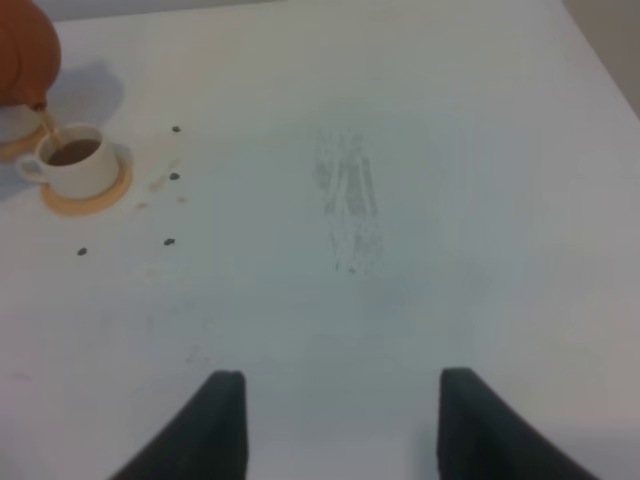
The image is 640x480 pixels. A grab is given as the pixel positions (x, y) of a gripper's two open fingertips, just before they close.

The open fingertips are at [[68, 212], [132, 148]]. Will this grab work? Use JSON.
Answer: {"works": true}

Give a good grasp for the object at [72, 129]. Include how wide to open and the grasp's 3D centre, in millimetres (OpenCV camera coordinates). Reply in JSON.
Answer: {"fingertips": [[39, 208], [138, 156]], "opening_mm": 87, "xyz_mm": [-188, -48, 497]}

